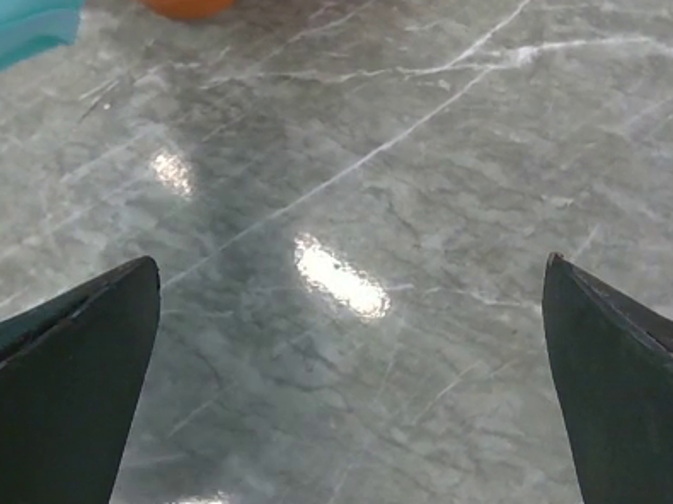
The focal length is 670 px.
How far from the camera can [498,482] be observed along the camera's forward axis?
346mm

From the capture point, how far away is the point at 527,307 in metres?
0.370

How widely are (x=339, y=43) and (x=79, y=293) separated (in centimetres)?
35.7

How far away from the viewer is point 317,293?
15.50 inches

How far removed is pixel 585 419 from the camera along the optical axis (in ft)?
0.398

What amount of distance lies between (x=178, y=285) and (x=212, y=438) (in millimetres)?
92

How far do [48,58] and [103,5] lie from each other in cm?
5.6

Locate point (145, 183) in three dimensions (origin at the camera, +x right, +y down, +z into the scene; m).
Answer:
(-0.123, -0.045, 0.437)

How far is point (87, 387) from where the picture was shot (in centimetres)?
11.8

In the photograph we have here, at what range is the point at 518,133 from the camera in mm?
402

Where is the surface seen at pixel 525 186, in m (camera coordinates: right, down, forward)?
(0.112, -0.039, 0.391)

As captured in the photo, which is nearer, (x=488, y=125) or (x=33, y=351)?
(x=33, y=351)

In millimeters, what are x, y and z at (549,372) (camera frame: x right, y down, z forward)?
(113, 64, 358)

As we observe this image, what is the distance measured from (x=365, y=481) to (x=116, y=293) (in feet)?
0.859

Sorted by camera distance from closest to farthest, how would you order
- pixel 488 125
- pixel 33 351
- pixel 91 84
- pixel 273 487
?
pixel 33 351, pixel 273 487, pixel 488 125, pixel 91 84

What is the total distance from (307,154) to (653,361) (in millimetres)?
346

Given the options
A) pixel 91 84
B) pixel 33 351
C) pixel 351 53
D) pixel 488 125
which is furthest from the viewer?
pixel 91 84

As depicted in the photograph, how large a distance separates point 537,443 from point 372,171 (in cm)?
18.0

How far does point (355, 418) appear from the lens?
1.211ft

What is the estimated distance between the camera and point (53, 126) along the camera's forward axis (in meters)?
0.464

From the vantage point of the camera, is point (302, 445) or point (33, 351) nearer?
point (33, 351)

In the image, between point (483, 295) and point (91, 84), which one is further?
point (91, 84)

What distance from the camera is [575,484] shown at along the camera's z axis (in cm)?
34.0
